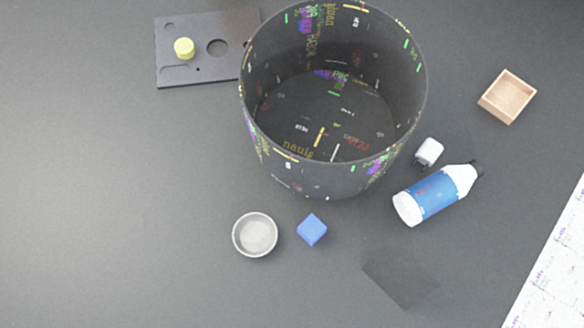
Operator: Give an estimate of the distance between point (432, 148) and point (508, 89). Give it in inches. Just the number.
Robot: 8
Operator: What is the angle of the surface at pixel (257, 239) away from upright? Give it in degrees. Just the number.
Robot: 90
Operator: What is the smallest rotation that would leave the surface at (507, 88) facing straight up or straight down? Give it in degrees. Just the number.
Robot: 1
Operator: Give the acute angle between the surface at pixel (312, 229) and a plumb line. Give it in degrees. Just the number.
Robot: 90
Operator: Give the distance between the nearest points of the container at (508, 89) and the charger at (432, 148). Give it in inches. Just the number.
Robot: 5
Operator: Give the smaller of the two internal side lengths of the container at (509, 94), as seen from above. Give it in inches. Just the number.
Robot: 2
